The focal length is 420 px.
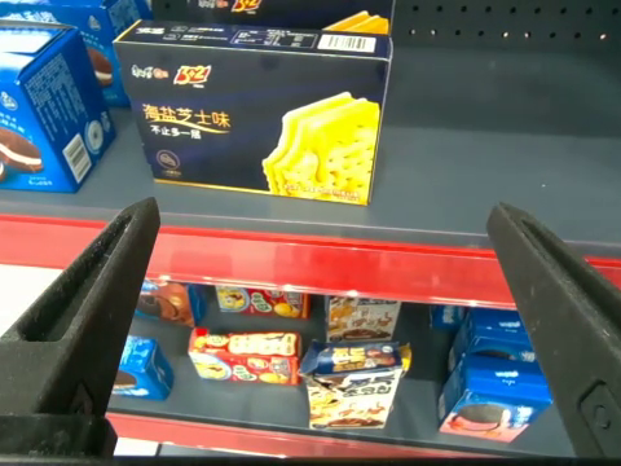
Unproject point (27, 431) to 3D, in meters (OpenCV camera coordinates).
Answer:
(-0.041, 0.029, 0.059)

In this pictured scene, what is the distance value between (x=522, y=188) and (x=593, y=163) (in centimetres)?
6.5

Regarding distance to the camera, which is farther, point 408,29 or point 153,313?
point 153,313

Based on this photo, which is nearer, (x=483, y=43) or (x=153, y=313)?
(x=483, y=43)

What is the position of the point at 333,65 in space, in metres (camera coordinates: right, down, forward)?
(0.011, -0.082, 0.211)

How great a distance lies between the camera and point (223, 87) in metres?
0.229

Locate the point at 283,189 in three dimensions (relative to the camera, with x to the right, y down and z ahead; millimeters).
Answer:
(-18, -27, 274)

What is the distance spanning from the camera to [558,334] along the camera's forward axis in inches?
3.74

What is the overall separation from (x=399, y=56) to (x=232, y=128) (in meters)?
0.243

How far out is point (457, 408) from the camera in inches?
19.11

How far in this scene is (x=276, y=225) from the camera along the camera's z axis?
26.5cm

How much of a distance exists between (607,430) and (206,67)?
218 millimetres

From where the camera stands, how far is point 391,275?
0.265 meters

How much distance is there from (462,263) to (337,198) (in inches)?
3.36

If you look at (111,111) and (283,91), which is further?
(111,111)

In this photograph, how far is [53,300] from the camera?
82mm

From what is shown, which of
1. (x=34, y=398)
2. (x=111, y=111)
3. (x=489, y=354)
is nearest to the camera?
(x=34, y=398)

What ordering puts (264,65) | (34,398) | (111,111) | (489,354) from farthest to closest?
(489,354) → (111,111) → (264,65) → (34,398)

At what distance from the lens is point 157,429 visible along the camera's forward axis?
0.545 metres

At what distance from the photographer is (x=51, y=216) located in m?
0.272

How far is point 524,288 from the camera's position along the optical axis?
0.359 feet

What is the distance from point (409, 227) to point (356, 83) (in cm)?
9.4

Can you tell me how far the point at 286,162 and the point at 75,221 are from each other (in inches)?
5.72
